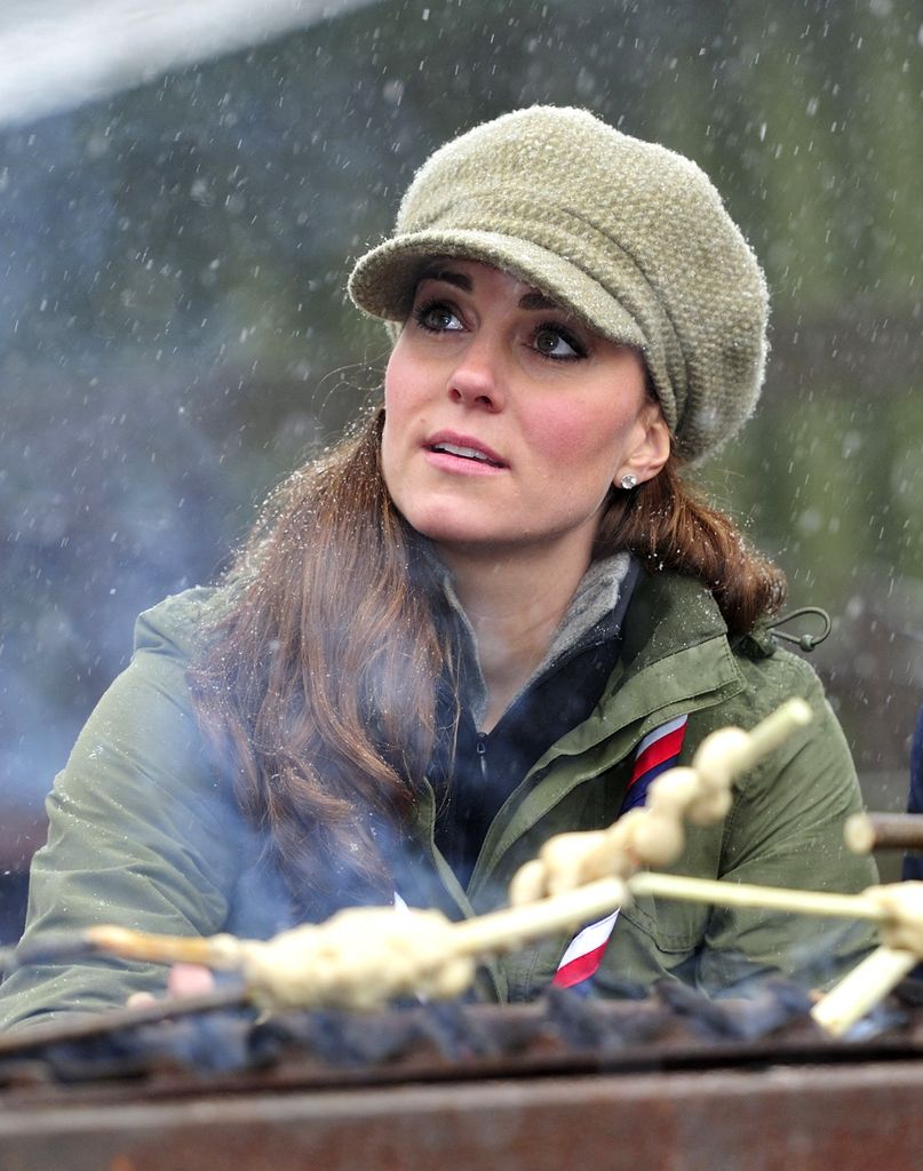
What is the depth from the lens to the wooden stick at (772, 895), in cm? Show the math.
Edges: (629, 883), (879, 910)
Physical size parallel to the image plane ≈ 10.2 cm
Size in the image = √((879 - 629)² + (910 - 883)²) = 251 px
Focal length ≈ 7670 px
Depth = focal length × physical size / size in the image = 7670 × 10.2 / 251 = 311.7 cm
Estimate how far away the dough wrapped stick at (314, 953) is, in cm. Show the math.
Edges: (0, 965), (625, 902)
Physical size parallel to the image plane ≈ 23.5 cm
Size in the image = √((625 - 0)² + (965 - 902)²) = 628 px
Depth = focal length × physical size / size in the image = 7670 × 23.5 / 628 = 287.0 cm
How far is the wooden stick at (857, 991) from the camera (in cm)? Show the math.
Edges: (821, 1029), (907, 951)
Physical size parallel to the image plane ≈ 5.0 cm
Size in the image = √((907 - 821)² + (1029 - 951)²) = 116 px
Depth = focal length × physical size / size in the image = 7670 × 5.0 / 116 = 330.6 cm
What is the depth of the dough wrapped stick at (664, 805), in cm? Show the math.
Edges: (514, 906), (811, 710)
Physical size parallel to the image plane ≈ 14.2 cm
Size in the image = √((811 - 514)² + (906 - 710)²) = 356 px
Depth = focal length × physical size / size in the image = 7670 × 14.2 / 356 = 305.9 cm
